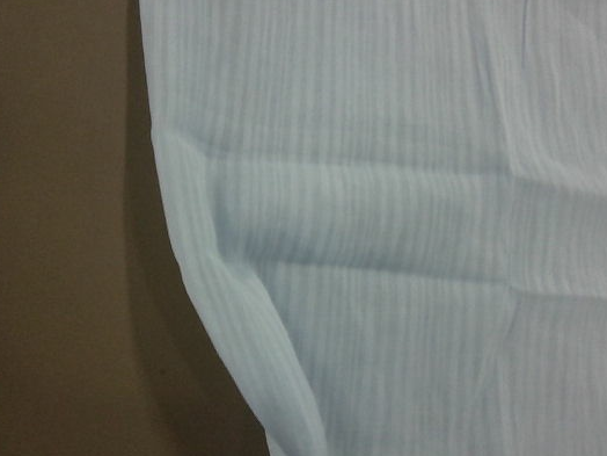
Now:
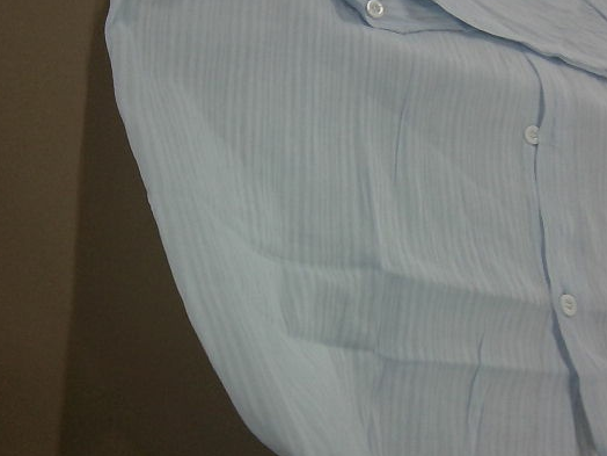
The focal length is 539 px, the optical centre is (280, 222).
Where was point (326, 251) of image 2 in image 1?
[434, 149]
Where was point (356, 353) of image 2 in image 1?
[478, 284]
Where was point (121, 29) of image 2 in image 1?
out of view
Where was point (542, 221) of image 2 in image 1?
out of view
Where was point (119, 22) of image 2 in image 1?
out of view
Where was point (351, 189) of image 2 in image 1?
[465, 68]
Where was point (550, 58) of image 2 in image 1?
out of view
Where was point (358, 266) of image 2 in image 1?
[478, 169]
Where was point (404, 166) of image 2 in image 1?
[535, 39]
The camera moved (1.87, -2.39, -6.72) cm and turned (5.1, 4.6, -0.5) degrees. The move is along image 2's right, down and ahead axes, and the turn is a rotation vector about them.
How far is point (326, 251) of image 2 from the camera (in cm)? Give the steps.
Match in image 1: (434, 149)
Lens distortion: small
Without the rotation = (434, 149) rotated by (-5.1, -4.6, 0.5) degrees = (388, 199)
Disparity in x = 388 - 326 = 62 px
Pixels from centre = 388 - 280 = 108 px
Depth = (focal length · move right - pixels from centre · move ahead) / disparity = (539 · 1.87 - 108 · (-6.72)) / 62 = (1007.93 - (-725.76)) / 62 = 1733.69 / 62 = 28.0 cm
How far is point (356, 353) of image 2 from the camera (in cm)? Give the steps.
Match in image 1: (478, 284)
Lens distortion: small
Without the rotation = (478, 284) rotated by (-5.1, -4.6, 0.5) degrees = (432, 333)
Disparity in x = 432 - 356 = 76 px
Pixels from centre = 432 - 280 = 152 px
Depth = (focal length · move right - pixels from centre · move ahead) / disparity = (539 · 1.87 - 152 · (-6.72)) / 76 = (1007.93 - (-1021.44)) / 76 = 2029.37 / 76 = 26.7 cm
